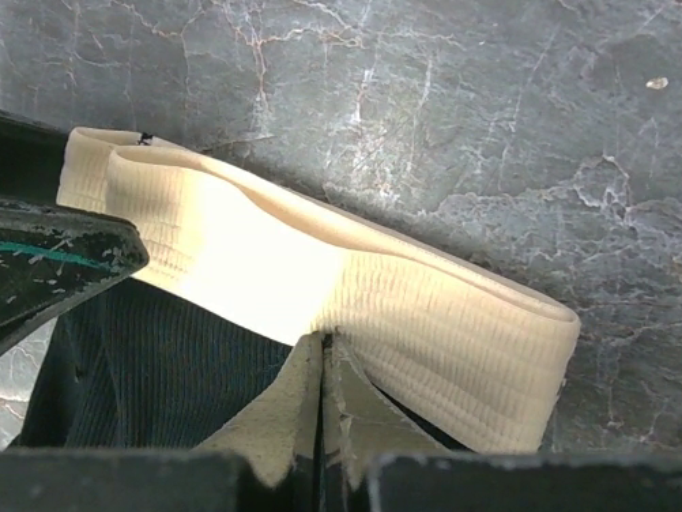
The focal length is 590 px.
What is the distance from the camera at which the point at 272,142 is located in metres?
0.158

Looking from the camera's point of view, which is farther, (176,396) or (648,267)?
(176,396)

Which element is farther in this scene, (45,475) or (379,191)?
(379,191)

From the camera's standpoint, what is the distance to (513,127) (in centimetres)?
13.4

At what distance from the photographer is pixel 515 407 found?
12.6cm

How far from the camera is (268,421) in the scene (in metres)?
0.088

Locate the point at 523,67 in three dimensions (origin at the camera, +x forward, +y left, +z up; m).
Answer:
(0.132, -0.040, 0.041)

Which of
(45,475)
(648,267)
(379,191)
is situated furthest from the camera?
(379,191)

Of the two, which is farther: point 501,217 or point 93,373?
point 93,373

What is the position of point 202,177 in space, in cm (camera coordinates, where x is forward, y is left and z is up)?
(15.3, 3.6, 2.0)

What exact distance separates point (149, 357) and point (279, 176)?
7.2 cm

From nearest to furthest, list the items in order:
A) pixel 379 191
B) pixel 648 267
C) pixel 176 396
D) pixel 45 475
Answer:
pixel 45 475 → pixel 648 267 → pixel 379 191 → pixel 176 396

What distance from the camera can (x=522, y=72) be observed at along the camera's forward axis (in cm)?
13.2

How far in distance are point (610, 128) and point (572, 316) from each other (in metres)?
0.041

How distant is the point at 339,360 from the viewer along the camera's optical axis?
0.395 ft

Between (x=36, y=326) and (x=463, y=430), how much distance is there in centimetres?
10.4

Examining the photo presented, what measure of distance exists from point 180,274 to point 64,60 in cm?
8.1

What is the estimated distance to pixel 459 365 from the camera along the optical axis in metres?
0.131

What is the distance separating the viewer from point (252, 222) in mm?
149

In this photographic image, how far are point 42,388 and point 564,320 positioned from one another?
0.568 ft

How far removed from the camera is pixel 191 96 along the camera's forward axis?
16.6 centimetres

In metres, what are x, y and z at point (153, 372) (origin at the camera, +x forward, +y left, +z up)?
(0.181, 0.059, -0.036)
